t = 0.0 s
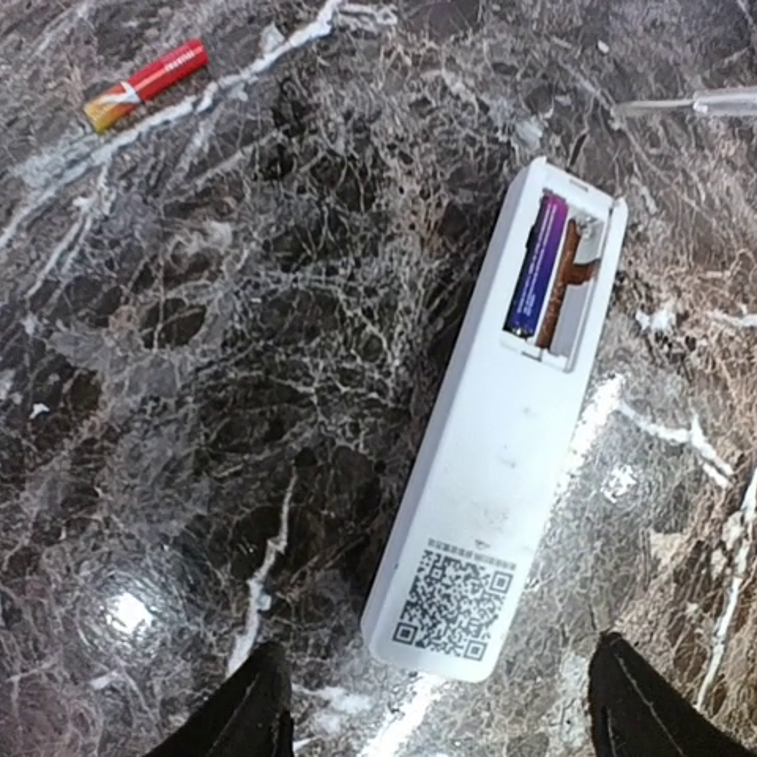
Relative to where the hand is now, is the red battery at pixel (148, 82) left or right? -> left
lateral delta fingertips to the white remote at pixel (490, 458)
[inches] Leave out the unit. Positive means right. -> +0.5
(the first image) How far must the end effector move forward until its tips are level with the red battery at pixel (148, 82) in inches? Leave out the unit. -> 3.8
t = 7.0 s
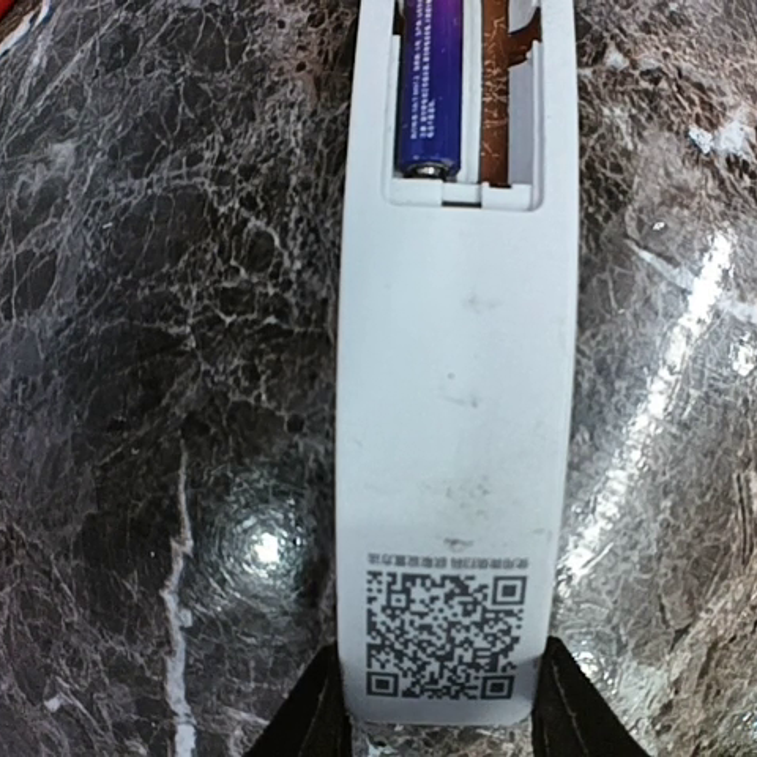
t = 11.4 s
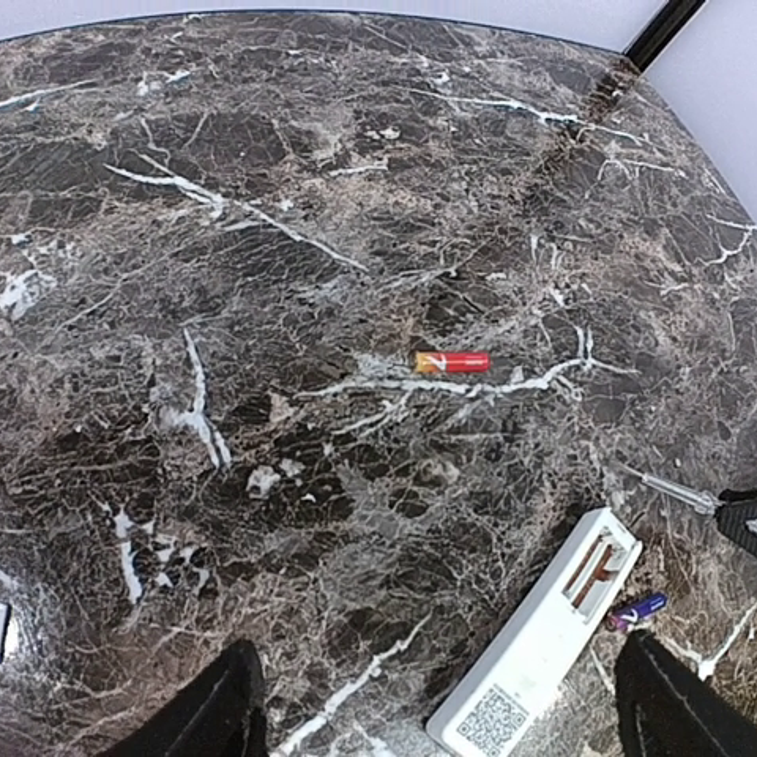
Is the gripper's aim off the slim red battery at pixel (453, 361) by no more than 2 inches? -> yep
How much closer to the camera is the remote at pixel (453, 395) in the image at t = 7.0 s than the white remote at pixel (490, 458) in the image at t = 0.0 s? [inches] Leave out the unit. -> 2.3
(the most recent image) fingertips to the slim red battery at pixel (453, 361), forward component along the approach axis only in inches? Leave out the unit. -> 8.0
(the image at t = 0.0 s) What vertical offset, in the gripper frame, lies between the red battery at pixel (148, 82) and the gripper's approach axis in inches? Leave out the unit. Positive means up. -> +4.6
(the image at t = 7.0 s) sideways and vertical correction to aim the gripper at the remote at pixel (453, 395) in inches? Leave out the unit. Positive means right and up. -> +0.0, +2.1
